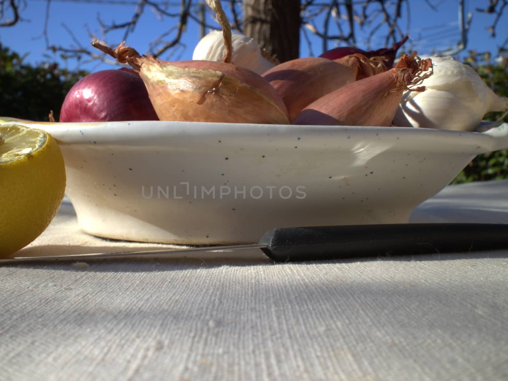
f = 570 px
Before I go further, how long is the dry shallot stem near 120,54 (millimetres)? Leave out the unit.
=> 26
